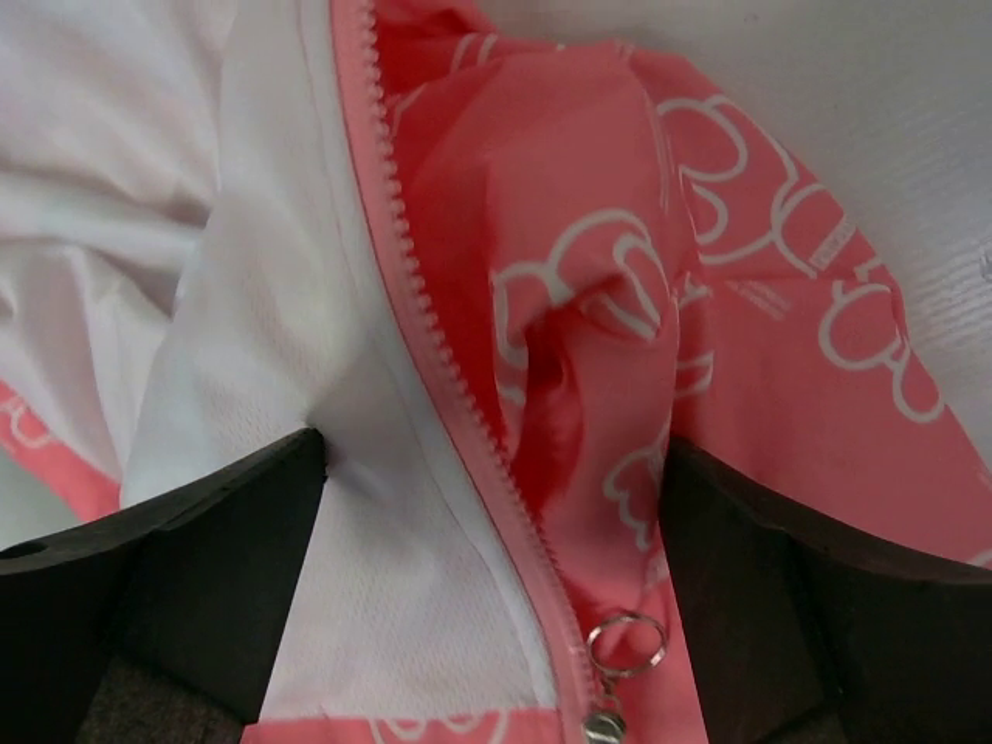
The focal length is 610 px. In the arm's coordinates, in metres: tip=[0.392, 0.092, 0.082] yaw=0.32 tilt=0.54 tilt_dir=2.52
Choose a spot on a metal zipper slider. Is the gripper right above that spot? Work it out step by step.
Metal zipper slider: pixel (608, 719)
Going straight down, the gripper lands at: (485, 445)
Offset right in the image ≈ 0.039 m
Offset up in the image ≈ -0.061 m
Image right, in the arm's axes = (cos(yaw), sin(yaw)) = (cos(0.32), sin(0.32)) = (0.949, 0.315)
Image up, in the arm's axes = (-sin(yaw), cos(yaw)) = (-0.315, 0.949)
Move = offset right · image right + offset up · image up = 0.039 · (0.949, 0.315) + (-0.061) · (-0.315, 0.949) = (0.056, -0.046) m
New position = tip + move = (0.392, 0.092) + (0.056, -0.046) = (0.448, 0.046) m
Length of the move = √(0.056² + (-0.046)²) = 0.072 m
Lined up (within 0.02 m)? 0.072 ≥ 0.02, so no
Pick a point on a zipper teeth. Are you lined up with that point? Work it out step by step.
Zipper teeth: pixel (524, 515)
Going straight down, the gripper lands at: (485, 445)
Offset right in the image ≈ 0.017 m
Offset up in the image ≈ -0.002 m
Image right, in the arm's axes = (cos(yaw), sin(yaw)) = (cos(0.32), sin(0.32)) = (0.949, 0.315)
Image up, in the arm's axes = (-sin(yaw), cos(yaw)) = (-0.315, 0.949)
Move = offset right · image right + offset up · image up = 0.017 · (0.949, 0.315) + (-0.002) · (-0.315, 0.949) = (0.017, 0.003) m
New position = tip + move = (0.392, 0.092) + (0.017, 0.003) = (0.409, 0.095) m
Length of the move = √(0.017² + 0.003²) = 0.017 m
Lined up (within 0.02 m)? 0.017 < 0.02, so yes
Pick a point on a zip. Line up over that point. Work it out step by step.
Zip: pixel (569, 673)
Going straight down, the gripper lands at: (485, 445)
Offset right in the image ≈ 0.029 m
Offset up in the image ≈ -0.047 m
Image right, in the arm's axes = (cos(yaw), sin(yaw)) = (cos(0.32), sin(0.32)) = (0.949, 0.315)
Image up, in the arm's axes = (-sin(yaw), cos(yaw)) = (-0.315, 0.949)
Move = offset right · image right + offset up · image up = 0.029 · (0.949, 0.315) + (-0.047) · (-0.315, 0.949) = (0.042, -0.035) m
New position = tip + move = (0.392, 0.092) + (0.042, -0.035) = (0.434, 0.057) m
Length of the move = √(0.042² + (-0.035)²) = 0.055 m
Lined up before moving (within 0.02 m)? 0.055 ≥ 0.02, so no
